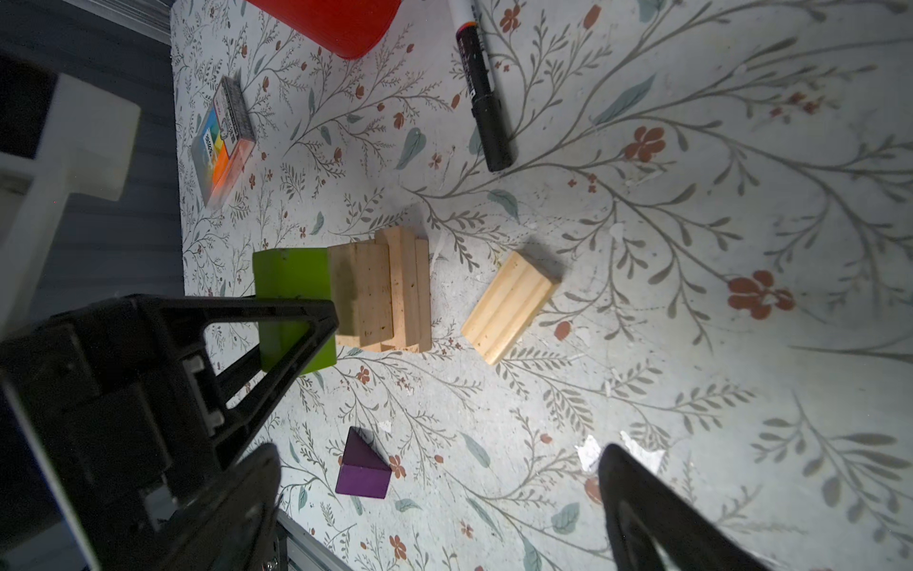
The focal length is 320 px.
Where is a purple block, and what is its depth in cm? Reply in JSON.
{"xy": [366, 472], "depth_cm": 25.9}
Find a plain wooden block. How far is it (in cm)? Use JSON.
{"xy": [521, 288], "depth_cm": 17.5}
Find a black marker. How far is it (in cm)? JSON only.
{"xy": [486, 105], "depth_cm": 18.4}
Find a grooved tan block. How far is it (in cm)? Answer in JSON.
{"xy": [397, 236], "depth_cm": 21.0}
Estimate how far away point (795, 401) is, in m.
0.124
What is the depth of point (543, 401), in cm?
18.5
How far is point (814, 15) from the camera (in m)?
0.117
